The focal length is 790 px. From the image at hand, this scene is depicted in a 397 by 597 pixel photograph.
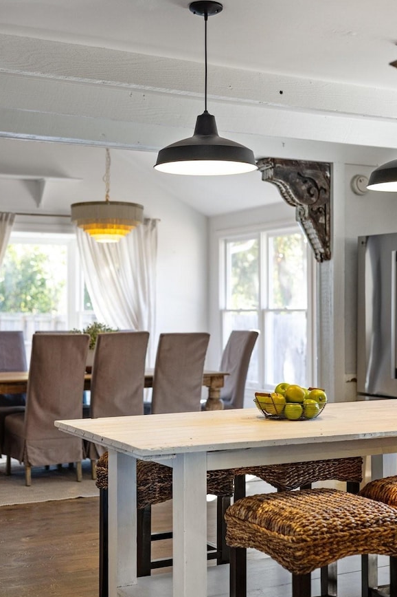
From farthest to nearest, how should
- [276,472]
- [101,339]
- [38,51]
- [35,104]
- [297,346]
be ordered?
[297,346], [101,339], [35,104], [38,51], [276,472]

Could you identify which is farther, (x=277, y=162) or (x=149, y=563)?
(x=277, y=162)

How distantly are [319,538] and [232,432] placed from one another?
50cm

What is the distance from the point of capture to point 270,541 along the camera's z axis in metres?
2.39

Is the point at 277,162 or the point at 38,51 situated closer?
the point at 38,51

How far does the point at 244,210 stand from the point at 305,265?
1.20m

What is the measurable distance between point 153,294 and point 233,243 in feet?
3.52

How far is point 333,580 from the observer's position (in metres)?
3.09

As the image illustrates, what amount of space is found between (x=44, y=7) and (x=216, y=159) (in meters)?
1.05

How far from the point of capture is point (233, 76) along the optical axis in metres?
4.34

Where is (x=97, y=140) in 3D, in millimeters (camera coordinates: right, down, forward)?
(-680, -1065, 5332)

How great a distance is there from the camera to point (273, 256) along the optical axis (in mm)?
8261

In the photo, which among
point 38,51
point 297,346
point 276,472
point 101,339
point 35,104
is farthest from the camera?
point 297,346

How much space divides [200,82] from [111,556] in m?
2.52

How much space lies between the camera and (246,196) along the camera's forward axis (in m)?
8.18

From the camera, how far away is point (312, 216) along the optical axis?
239 inches

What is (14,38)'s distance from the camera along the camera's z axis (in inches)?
149

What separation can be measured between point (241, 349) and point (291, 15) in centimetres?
354

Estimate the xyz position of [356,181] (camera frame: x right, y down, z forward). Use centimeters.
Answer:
(123, -91, 616)

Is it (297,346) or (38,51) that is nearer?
(38,51)

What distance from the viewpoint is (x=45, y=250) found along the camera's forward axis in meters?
8.66

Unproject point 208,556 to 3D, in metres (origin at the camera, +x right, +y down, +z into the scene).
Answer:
(0.04, 1.10, 3.37)

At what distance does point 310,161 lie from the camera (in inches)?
237
